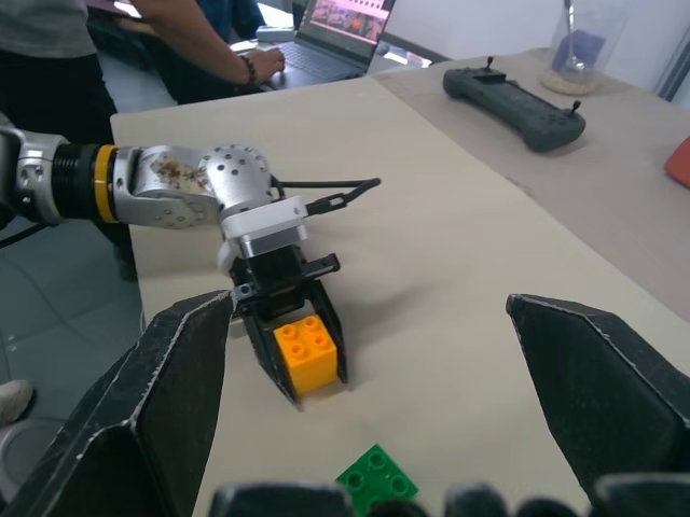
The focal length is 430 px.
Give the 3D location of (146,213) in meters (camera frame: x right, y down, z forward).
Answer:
(-0.141, -0.033, 0.308)

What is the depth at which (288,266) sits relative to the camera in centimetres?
28.2

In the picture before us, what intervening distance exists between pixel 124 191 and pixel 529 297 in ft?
0.93

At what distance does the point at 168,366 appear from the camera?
6.4 cm

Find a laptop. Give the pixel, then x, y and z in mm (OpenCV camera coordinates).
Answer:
(335, 26), at (-13, -594, 1082)

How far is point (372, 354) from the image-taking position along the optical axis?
0.30m

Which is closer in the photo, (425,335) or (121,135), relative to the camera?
(425,335)

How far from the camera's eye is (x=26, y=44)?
765 mm

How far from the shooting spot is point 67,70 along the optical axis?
2.695ft

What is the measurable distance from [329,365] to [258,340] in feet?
0.16

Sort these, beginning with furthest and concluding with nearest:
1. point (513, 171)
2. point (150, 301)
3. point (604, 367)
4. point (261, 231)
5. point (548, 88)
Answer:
point (548, 88) > point (513, 171) > point (150, 301) > point (261, 231) > point (604, 367)

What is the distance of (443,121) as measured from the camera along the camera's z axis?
0.58 metres

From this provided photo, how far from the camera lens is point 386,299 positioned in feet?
1.11

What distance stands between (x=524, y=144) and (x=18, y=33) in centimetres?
87.2

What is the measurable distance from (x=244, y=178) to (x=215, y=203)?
29 mm

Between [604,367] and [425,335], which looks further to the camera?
[425,335]

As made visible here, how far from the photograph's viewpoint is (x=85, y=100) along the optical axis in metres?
0.87

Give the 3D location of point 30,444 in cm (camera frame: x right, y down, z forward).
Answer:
(-26.3, 15.7, 35.8)
